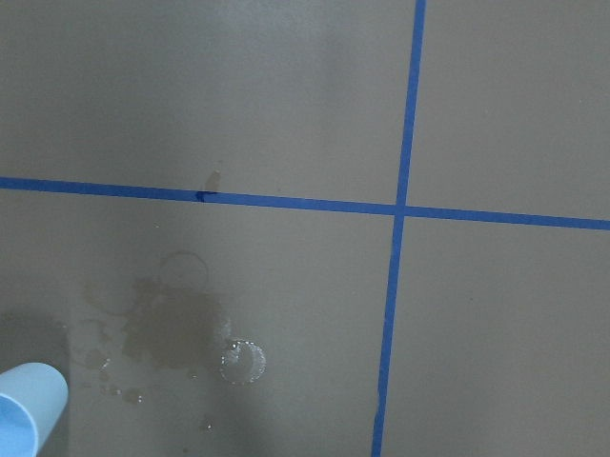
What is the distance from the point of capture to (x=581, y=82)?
1.440 ft

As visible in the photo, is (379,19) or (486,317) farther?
(486,317)

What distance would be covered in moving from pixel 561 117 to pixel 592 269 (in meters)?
0.162

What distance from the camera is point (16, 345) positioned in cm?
39.1

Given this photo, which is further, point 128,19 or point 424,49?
point 424,49

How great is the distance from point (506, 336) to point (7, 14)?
0.550m

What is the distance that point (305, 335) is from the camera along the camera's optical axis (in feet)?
1.393

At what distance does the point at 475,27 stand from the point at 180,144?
0.983 feet

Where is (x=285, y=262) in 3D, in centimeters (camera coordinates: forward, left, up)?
(41.6, 1.9, -3.3)

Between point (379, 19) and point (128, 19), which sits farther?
point (379, 19)

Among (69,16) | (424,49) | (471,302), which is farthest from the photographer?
(471,302)

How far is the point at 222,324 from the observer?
41.3cm

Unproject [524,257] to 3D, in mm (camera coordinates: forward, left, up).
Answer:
(447, -223, -31)

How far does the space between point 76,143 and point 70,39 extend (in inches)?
3.47

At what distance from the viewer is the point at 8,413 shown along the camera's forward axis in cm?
37.3

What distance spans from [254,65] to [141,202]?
16.0 centimetres

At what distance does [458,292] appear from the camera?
1.447 feet

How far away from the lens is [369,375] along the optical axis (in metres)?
0.436

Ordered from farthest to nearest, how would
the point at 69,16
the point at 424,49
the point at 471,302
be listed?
1. the point at 471,302
2. the point at 424,49
3. the point at 69,16

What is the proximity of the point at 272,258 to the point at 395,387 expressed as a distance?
0.180 m

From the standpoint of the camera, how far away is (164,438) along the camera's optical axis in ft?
1.362

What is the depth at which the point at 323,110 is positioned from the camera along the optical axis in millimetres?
409

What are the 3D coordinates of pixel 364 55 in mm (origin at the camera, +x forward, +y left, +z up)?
(409, -55, 160)
